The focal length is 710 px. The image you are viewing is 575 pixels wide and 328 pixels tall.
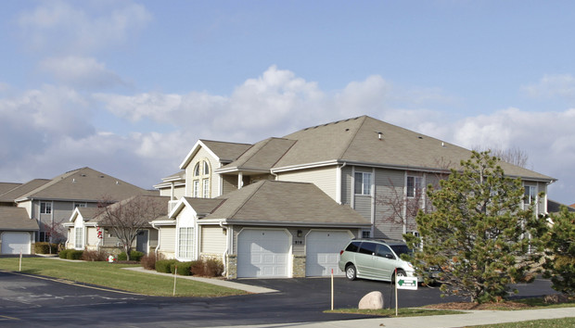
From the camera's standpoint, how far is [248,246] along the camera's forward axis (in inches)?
1229

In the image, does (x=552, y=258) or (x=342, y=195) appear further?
(x=342, y=195)

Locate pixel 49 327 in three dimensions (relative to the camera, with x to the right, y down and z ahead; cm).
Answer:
(-461, 317, 1347)

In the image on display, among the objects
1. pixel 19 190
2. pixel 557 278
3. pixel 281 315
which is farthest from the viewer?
pixel 19 190

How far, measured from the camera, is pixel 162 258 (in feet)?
119

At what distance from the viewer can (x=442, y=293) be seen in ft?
62.6

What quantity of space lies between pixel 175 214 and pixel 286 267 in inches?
281

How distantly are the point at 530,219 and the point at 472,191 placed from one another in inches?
65.2

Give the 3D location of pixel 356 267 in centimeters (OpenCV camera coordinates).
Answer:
(283, 427, 2938)

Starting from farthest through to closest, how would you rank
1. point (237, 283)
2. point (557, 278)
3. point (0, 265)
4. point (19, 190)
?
1. point (19, 190)
2. point (0, 265)
3. point (237, 283)
4. point (557, 278)

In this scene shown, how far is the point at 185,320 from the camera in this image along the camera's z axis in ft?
50.1

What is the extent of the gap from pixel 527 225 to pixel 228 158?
24.7m

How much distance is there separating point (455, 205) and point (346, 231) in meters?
15.0

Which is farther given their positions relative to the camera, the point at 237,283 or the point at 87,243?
the point at 87,243

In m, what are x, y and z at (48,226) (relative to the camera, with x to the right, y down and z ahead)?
(-21.11, 5.53, 61.96)

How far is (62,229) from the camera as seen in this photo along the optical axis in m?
60.2

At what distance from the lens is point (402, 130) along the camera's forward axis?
42.8m

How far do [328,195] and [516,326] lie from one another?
72.7ft

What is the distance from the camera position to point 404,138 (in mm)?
41409

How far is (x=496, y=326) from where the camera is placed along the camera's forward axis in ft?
46.3

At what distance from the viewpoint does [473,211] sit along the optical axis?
18731mm

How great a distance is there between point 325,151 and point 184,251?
366 inches

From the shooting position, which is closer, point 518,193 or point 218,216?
point 518,193
